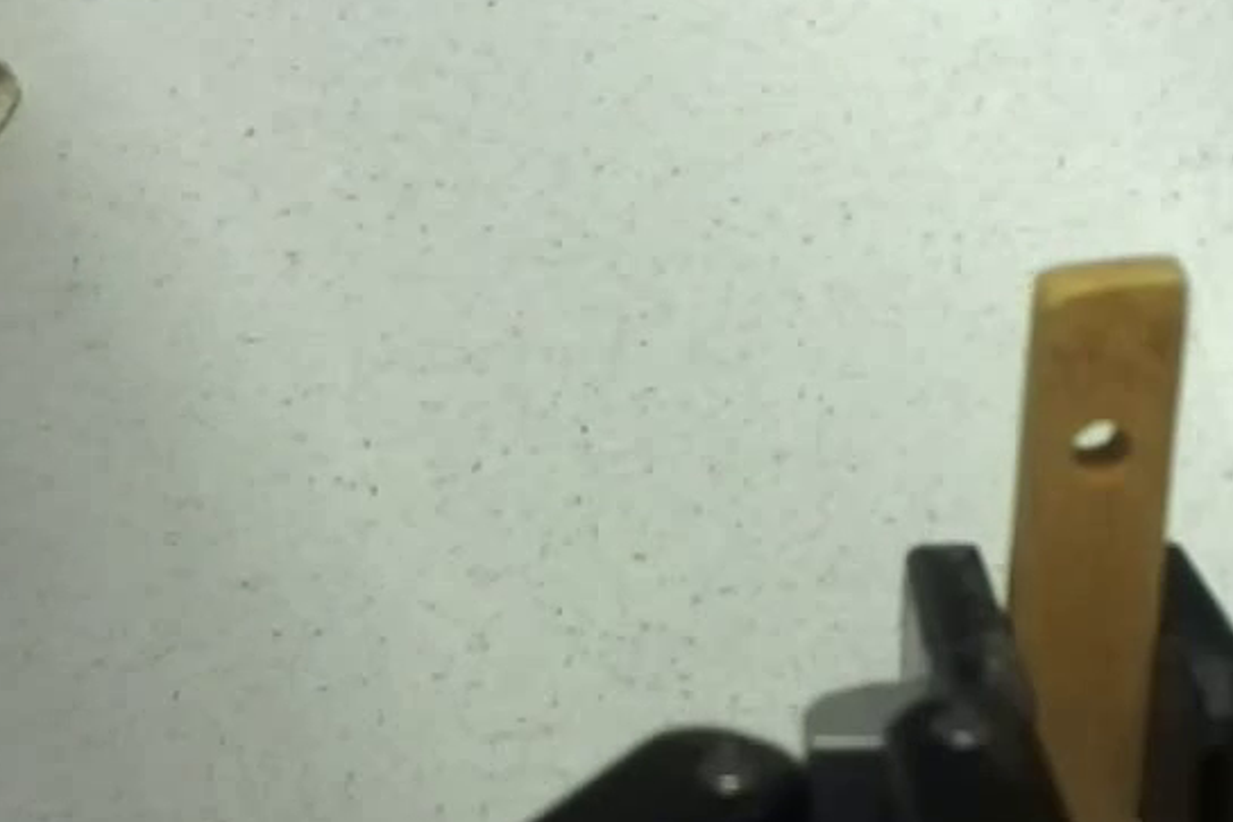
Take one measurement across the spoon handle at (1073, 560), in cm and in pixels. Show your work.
Physical span: about 1.3 cm
Edge pixels: (1009, 555), (1163, 569)
Span in the image = sqrt((1163 - 1009)^2 + (569 - 555)^2) = 155 px
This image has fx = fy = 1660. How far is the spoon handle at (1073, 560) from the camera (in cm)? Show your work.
Depth = focal length * physical span / span in the image = 1660 * 1.3 / 155 = 13.9 cm
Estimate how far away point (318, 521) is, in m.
0.38
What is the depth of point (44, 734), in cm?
37.8
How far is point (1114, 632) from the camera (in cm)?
14.7
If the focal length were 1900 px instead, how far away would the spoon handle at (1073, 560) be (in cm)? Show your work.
Depth = focal length * physical span / span in the image = 1900 * 1.3 / 155 = 15.9 cm
